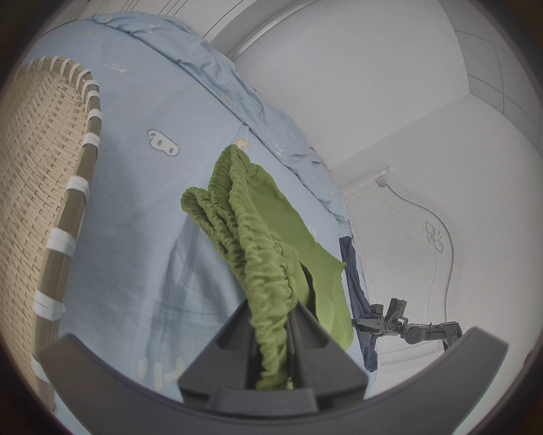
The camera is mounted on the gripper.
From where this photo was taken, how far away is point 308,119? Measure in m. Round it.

1.26 m

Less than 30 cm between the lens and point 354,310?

No

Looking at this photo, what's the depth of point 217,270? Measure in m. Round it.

0.15 m

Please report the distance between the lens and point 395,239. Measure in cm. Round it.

82 cm

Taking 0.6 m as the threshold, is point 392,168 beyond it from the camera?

Yes

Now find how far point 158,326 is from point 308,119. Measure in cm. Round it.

164 cm

